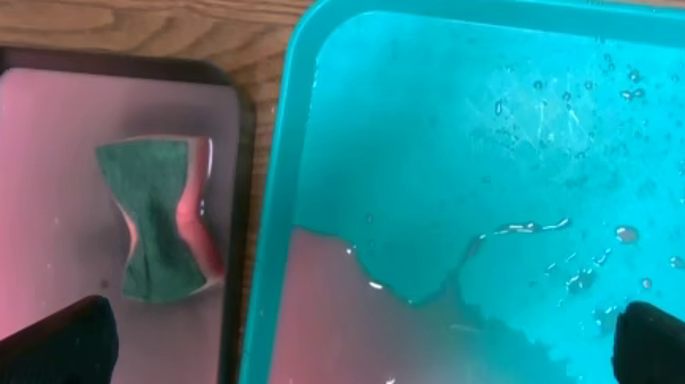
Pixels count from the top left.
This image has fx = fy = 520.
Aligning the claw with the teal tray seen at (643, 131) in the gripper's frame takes 14.5 centimetres right and 4.0 centimetres down.
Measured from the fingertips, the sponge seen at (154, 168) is 21.4 centimetres away.
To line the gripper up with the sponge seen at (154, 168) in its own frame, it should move 11.3 centimetres left and 6.1 centimetres down.
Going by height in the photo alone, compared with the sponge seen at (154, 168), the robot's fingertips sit lower.
